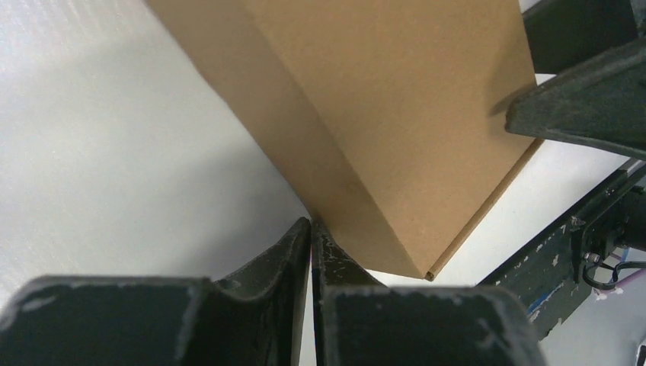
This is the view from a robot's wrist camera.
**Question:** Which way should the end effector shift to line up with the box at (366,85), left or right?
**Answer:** right

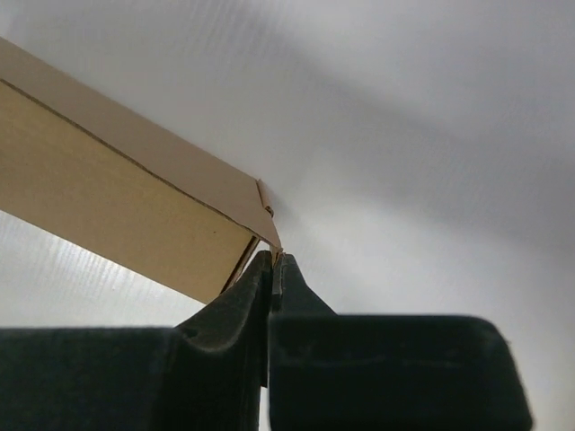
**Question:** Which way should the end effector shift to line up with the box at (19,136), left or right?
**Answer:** left

